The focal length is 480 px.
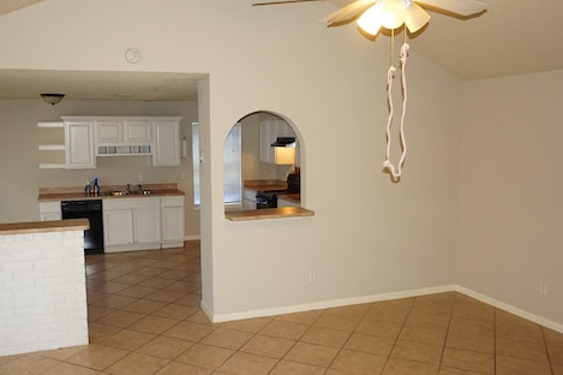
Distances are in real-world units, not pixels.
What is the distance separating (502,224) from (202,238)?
10.1 ft

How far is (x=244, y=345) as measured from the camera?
414 centimetres

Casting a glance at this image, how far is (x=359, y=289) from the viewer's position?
17.0ft

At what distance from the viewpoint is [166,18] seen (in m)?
4.18

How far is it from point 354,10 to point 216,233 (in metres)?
2.61

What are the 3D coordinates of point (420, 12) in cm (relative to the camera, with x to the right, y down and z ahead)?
(68, -86, 245)

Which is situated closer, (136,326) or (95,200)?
(136,326)

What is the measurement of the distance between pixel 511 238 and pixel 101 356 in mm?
4062

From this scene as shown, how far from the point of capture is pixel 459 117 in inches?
215

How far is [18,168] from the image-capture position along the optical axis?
22.9ft

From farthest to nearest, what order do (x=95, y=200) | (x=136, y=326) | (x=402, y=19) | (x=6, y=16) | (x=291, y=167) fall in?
(x=291, y=167) > (x=95, y=200) > (x=136, y=326) > (x=6, y=16) > (x=402, y=19)

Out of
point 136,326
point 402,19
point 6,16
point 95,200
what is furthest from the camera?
point 95,200

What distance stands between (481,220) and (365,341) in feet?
6.65

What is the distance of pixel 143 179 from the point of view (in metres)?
7.75

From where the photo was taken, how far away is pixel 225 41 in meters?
4.39

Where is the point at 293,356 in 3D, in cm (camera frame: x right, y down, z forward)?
(9, 139, 397)

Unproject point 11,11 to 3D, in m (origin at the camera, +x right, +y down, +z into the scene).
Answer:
(-2.15, -1.40, 3.70)

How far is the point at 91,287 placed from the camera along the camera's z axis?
18.3 feet

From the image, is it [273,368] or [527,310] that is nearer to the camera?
[273,368]

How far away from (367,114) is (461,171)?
4.40 ft

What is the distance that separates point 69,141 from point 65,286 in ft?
11.8

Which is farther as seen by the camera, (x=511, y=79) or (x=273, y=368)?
(x=511, y=79)

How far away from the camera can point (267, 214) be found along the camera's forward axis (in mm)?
4726
